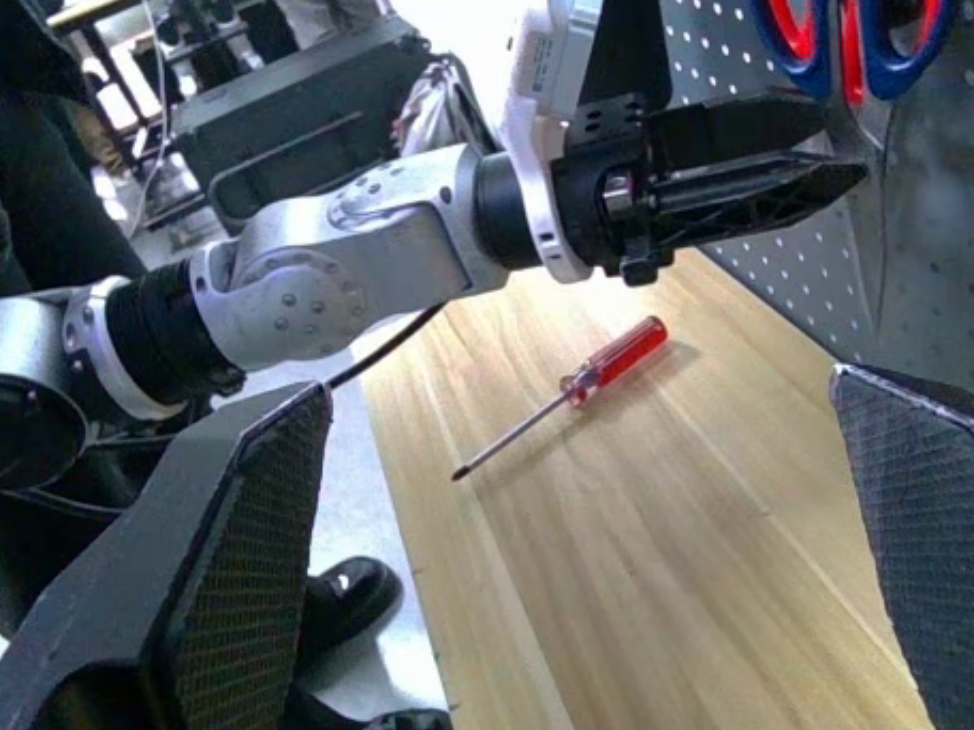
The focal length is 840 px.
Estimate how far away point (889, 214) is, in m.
0.397
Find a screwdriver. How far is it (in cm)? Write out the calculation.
Pixel: (599, 370)
Endpoints: (452, 480), (662, 325)
Apparent size = √((662 − 452)² + (480 − 325)²) = 261 px
Physical size ≈ 17.5 cm
Depth = focal length × physical size / apparent size = 840 × 17.5 / 261 = 56.3 cm
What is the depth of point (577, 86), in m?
0.309
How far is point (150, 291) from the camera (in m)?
0.363
